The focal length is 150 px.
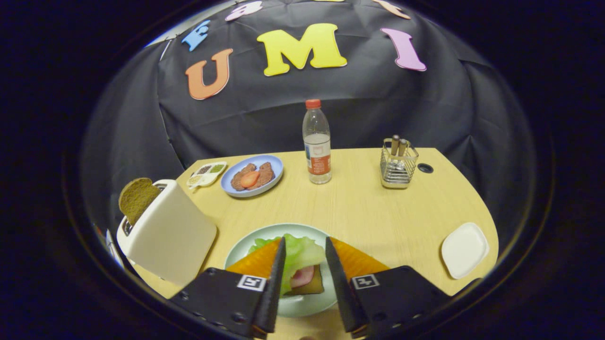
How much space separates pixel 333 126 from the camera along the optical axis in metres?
0.628

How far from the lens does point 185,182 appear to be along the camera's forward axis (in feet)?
1.639

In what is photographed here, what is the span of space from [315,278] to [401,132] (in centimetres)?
73.2

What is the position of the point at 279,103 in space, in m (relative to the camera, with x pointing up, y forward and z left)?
(0.342, 0.588, 0.118)

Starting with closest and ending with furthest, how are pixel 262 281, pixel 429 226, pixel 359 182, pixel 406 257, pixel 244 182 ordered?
pixel 262 281 → pixel 406 257 → pixel 429 226 → pixel 359 182 → pixel 244 182

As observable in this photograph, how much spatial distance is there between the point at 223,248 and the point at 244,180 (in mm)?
238

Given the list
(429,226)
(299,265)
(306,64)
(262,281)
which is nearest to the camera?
(262,281)

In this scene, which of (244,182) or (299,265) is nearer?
(299,265)

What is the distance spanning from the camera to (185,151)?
27.70 inches

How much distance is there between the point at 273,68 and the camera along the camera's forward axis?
1.621ft

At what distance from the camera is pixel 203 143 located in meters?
0.687

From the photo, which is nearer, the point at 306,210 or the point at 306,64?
the point at 306,210

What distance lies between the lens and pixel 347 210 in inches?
12.14

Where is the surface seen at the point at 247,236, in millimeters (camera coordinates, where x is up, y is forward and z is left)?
(-139, 247, 111)

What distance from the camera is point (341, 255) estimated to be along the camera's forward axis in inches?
4.06

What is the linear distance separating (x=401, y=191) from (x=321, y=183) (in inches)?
8.44

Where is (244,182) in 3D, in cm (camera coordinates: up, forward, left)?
(-3.3, 41.6, 18.1)

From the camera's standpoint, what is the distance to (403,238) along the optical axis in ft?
0.702

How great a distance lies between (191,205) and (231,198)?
7.42 inches

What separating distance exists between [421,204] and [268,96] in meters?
0.705

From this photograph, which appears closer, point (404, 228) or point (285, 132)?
point (404, 228)

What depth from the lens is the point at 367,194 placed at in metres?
0.340

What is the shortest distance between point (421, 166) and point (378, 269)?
1.508 feet
